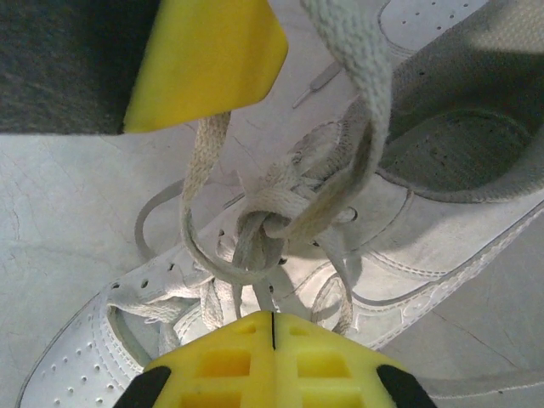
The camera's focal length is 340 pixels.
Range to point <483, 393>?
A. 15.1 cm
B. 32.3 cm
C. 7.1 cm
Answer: A. 15.1 cm
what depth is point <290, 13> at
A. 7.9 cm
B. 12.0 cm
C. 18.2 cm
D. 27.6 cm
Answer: D. 27.6 cm
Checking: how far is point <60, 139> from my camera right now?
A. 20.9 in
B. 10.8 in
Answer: B. 10.8 in
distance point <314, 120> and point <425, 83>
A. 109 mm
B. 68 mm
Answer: A. 109 mm
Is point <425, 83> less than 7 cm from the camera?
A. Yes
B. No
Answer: B. No
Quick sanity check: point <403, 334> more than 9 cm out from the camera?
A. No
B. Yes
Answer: B. Yes
